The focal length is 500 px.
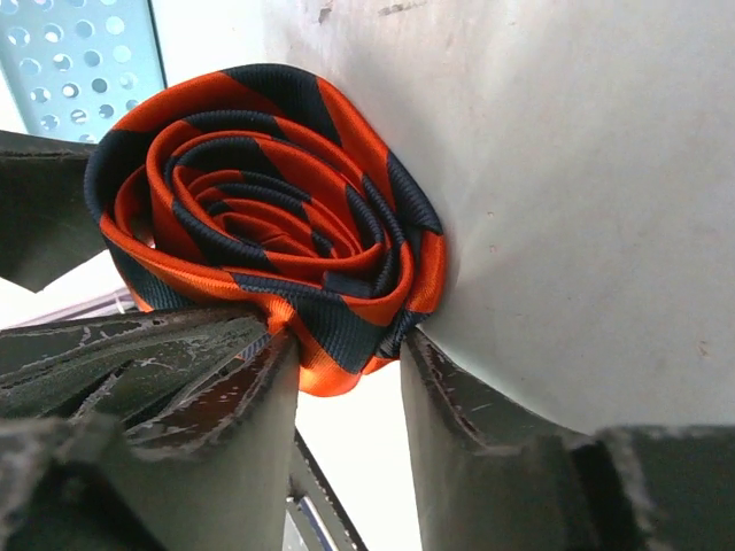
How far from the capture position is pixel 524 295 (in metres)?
0.112

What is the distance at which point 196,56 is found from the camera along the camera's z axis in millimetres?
241

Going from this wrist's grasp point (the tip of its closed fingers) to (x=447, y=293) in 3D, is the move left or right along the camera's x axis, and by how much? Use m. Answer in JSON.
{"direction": "right", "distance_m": 0.027}

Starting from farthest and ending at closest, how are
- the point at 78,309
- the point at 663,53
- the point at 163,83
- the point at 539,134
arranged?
the point at 78,309
the point at 163,83
the point at 539,134
the point at 663,53

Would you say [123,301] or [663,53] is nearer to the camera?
[663,53]

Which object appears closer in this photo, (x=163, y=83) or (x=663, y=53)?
(x=663, y=53)

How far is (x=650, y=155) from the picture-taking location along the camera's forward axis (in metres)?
0.079

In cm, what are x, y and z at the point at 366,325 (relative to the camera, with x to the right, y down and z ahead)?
(0.0, 1.3, 12.6)

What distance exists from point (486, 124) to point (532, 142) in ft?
0.040

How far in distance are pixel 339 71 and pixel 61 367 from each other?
10.5cm

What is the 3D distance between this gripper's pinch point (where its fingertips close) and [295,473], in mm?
240

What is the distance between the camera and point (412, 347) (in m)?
0.127

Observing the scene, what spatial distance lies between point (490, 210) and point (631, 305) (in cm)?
3.5

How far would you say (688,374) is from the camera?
0.086m

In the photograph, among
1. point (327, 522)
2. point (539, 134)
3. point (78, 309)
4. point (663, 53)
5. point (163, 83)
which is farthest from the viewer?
point (78, 309)

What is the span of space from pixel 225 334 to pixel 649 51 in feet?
0.340

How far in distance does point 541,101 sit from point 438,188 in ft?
0.121

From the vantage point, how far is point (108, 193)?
0.137m

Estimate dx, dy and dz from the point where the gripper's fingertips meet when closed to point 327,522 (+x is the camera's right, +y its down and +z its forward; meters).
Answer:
(-0.020, 0.144, 0.173)

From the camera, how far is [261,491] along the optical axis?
94mm

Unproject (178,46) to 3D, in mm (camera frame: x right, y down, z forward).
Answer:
(-101, -123, 260)

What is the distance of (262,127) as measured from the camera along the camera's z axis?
145 millimetres

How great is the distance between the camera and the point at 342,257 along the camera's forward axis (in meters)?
0.139

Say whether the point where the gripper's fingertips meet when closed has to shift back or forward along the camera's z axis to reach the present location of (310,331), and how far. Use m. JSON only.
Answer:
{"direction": "back", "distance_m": 0.022}

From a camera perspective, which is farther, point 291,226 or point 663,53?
point 291,226

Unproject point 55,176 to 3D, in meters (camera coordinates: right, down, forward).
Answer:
(-0.094, -0.030, 0.145)

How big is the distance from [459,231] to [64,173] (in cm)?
11.8
